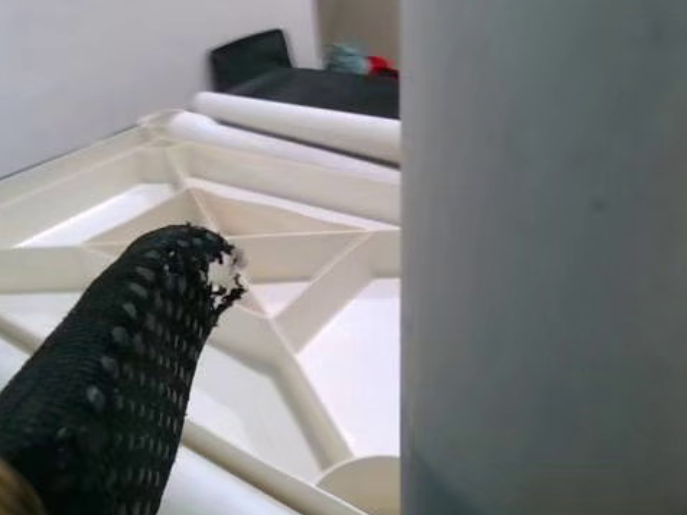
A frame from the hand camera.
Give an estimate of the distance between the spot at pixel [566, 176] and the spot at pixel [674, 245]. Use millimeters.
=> 10 millimeters
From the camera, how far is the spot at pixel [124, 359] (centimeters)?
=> 6.6 centimeters
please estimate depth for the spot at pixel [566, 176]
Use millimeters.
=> 42 millimeters
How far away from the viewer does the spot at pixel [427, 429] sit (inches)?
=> 2.6 inches
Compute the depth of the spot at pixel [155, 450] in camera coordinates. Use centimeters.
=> 6.9 centimeters
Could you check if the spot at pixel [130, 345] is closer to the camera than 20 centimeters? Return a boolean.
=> true
